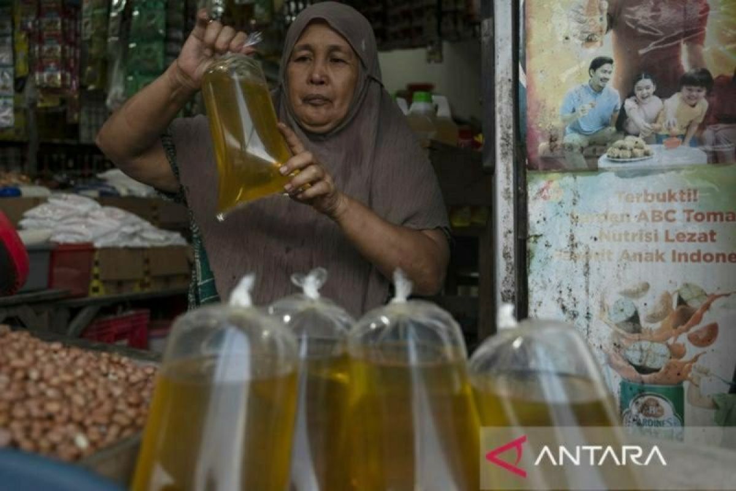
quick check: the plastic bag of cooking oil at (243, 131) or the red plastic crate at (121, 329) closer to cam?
the plastic bag of cooking oil
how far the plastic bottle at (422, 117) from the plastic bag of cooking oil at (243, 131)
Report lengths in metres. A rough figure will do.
1.2 metres
